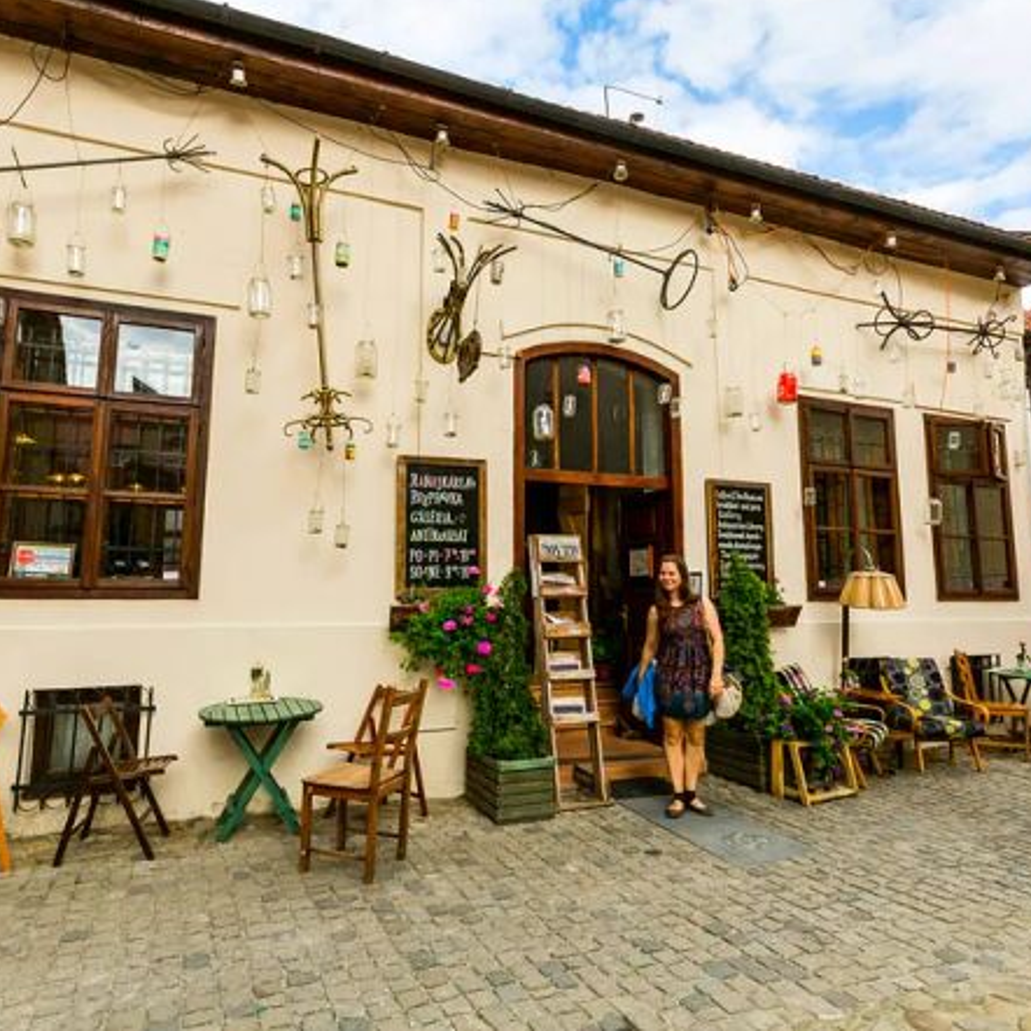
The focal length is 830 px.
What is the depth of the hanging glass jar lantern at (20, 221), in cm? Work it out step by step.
Endpoints: (23, 201), (22, 246)
Physical size ≈ 26.6 cm
Size in pixels = sqrt((23 - 22)^2 + (246 - 201)^2) = 45 px
Depth = focal length * physical size / size in pixels = 830 * 26.6 / 45 = 490.6 cm
